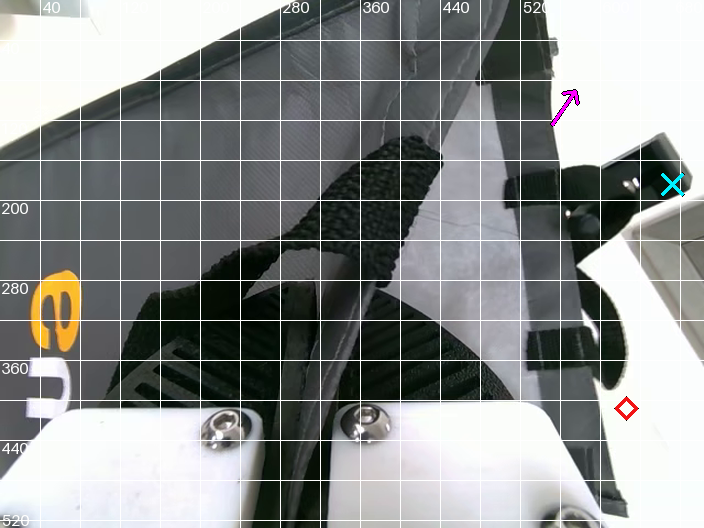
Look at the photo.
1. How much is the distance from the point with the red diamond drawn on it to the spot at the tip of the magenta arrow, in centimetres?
Somewhere around 29.6 cm.
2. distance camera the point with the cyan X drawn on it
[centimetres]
Roughly 28.1 cm.
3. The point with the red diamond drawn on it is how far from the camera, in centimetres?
About 36.2 cm from the camera.
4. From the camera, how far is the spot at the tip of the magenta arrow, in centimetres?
I'd say 41.7 cm.
